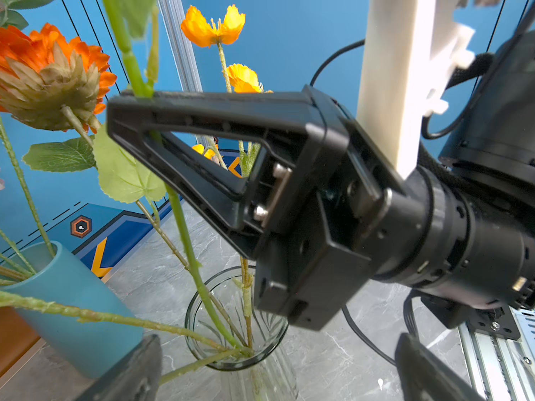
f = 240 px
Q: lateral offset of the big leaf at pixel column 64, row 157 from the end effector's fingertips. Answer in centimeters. Something like 18 cm left.
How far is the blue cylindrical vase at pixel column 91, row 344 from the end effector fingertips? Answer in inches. It's 15 in.
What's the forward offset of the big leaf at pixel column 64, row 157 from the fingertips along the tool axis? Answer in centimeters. 15 cm.
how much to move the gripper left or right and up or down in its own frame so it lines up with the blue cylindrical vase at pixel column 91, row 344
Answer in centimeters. The gripper should go 27 cm left and 23 cm down.
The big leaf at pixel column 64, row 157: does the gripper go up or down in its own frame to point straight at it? In the end effector's frame, the vertical direction toward the big leaf at pixel column 64, row 157 is up.
